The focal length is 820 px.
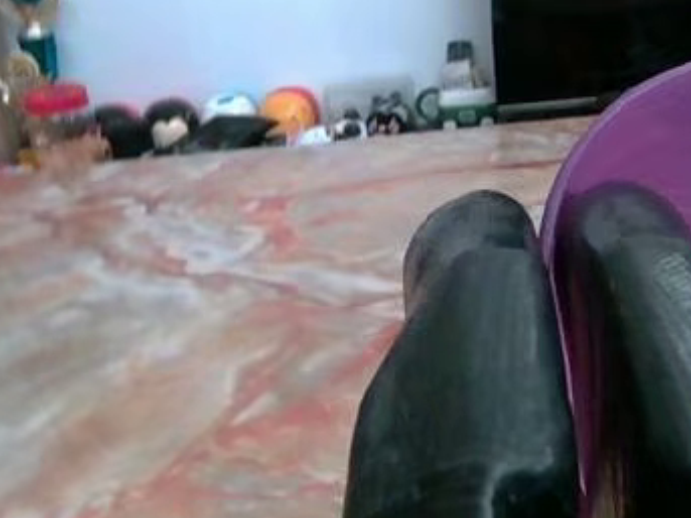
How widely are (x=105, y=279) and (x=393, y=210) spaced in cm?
23.5

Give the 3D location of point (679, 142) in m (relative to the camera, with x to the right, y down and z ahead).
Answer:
(0.048, -0.017, 0.109)

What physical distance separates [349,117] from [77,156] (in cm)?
46.6

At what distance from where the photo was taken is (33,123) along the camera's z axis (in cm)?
133.9

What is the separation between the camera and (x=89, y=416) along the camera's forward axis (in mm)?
455

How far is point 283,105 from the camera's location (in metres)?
1.397

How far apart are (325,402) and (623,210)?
364 mm

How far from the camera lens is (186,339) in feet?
1.705

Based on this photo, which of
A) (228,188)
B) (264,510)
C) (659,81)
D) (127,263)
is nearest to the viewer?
(659,81)

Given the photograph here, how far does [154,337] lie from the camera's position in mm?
528

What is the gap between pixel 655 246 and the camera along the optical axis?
7.4 centimetres

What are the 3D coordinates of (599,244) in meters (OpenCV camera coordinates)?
(0.026, -0.001, 0.079)

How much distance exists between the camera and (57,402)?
47.2 cm

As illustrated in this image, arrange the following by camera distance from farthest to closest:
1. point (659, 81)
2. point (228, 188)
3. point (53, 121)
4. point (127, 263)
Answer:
point (53, 121)
point (228, 188)
point (127, 263)
point (659, 81)

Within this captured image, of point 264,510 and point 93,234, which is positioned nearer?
point 264,510

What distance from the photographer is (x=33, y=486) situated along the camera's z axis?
0.405 meters

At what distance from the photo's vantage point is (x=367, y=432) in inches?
2.65

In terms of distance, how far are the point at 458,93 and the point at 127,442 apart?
1112mm

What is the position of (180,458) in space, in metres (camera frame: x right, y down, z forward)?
(-0.079, 0.097, 0.409)

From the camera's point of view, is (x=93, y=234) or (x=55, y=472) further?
(x=93, y=234)

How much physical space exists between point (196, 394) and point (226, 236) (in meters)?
0.230

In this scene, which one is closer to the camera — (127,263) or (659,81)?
(659,81)

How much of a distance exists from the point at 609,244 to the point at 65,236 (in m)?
0.695
